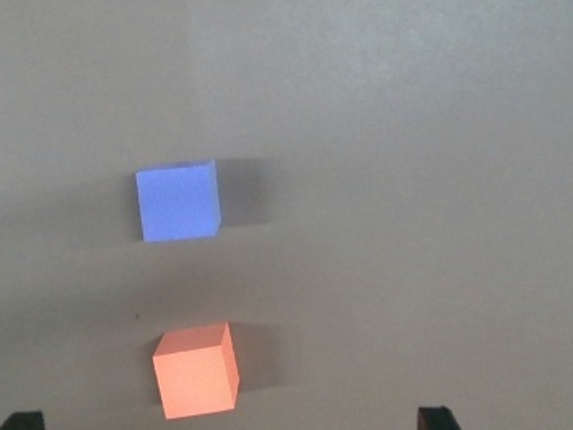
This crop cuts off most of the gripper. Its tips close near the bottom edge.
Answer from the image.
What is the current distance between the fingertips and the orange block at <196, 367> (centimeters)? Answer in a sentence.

The gap between the jaw tips and the orange block at <196, 367> is about 39.8 cm.

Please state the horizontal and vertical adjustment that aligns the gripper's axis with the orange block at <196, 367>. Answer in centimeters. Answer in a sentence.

To line the gripper up with the orange block at <196, 367> in its own frame, it should move 5.3 cm to the left and 13.7 cm down.

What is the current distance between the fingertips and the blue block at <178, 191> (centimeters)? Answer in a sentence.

The gap between the jaw tips and the blue block at <178, 191> is about 37.0 cm.

